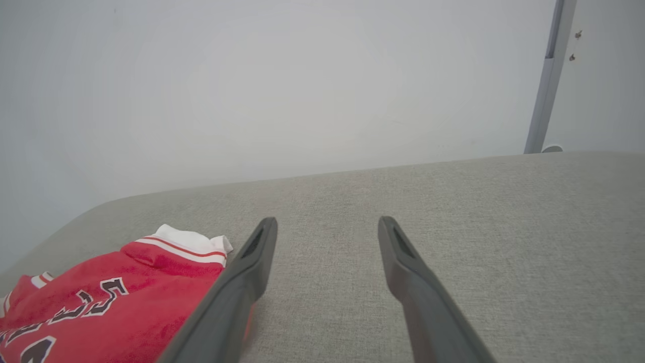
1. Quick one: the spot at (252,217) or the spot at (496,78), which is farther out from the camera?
The spot at (496,78).
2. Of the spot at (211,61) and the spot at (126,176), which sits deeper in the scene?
The spot at (126,176).
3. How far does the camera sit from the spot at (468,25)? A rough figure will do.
40cm.
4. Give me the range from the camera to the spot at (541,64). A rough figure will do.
41cm.
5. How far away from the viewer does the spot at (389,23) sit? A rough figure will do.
42cm.
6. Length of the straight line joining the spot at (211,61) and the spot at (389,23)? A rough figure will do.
35cm.
